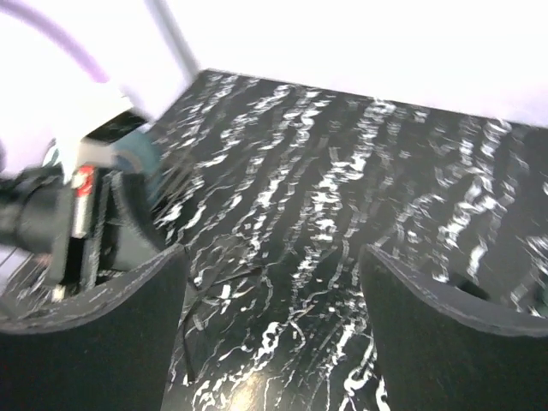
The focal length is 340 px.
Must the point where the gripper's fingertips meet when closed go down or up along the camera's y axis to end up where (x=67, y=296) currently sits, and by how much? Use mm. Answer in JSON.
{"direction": "down", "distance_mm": 42}

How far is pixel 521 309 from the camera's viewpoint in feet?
1.422

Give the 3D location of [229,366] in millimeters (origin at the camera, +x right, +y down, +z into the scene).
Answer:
(-69, 227, 483)

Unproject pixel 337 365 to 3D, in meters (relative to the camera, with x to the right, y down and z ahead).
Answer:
(0.082, 0.211, 0.451)

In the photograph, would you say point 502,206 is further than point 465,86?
No

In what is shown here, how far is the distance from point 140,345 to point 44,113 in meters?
0.791

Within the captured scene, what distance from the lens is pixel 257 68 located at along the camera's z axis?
82.2 centimetres

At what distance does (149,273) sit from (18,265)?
30.23 inches

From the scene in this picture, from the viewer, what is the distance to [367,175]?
60.6cm

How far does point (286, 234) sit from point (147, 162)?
1.040ft

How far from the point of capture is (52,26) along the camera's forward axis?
0.662 metres

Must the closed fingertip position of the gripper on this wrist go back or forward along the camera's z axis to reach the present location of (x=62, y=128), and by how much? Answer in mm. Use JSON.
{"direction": "forward", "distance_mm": 83}

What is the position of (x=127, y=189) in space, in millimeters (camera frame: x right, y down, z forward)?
(-113, -15, 251)

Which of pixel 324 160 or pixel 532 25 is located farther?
pixel 324 160

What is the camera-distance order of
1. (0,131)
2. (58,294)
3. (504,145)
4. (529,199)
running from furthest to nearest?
(0,131) → (504,145) → (529,199) → (58,294)

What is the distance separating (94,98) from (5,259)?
66.8 cm

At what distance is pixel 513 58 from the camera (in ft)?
1.697

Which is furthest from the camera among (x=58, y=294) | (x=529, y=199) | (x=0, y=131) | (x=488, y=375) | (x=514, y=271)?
(x=0, y=131)

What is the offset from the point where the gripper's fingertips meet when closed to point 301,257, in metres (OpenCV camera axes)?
(0.042, 0.059, 0.401)

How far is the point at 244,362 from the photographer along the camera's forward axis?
1.580 feet

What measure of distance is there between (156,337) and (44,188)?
0.207 meters

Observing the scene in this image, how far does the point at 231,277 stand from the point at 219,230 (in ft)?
0.326

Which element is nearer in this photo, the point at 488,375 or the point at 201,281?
the point at 488,375

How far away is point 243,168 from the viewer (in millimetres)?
689

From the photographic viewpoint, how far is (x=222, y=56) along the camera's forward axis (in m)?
0.854

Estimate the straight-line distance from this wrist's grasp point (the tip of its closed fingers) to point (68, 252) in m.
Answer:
0.170

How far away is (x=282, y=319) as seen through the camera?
19.77 inches
